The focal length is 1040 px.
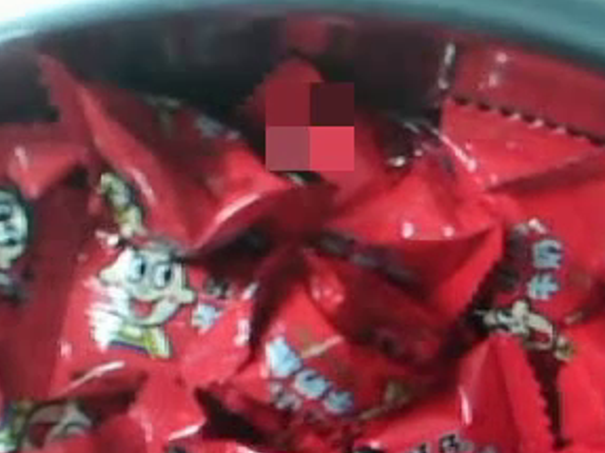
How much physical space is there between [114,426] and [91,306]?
17 mm

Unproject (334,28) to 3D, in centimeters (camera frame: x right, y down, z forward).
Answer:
(0.4, -2.2, 11.9)

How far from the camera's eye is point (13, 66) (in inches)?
4.93

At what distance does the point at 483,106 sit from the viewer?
0.13m

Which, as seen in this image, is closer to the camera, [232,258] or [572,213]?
[572,213]

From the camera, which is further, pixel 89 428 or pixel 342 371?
pixel 89 428

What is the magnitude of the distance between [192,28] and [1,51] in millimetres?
22

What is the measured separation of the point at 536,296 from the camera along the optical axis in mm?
133

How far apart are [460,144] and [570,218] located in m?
0.02

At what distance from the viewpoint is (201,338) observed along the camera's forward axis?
13.8cm

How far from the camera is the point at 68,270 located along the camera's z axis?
0.475 ft

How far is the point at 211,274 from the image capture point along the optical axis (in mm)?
142

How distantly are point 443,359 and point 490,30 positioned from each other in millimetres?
46

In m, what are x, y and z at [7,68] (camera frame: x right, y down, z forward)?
(-0.033, -0.018, 0.125)

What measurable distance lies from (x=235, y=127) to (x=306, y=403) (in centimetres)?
3.7

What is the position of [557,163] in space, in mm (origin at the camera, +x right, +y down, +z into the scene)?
(31, -8, 126)

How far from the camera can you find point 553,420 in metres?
0.14

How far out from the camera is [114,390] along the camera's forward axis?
0.487 feet

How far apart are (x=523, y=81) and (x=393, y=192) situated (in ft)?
0.08

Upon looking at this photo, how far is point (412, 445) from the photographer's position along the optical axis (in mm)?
135
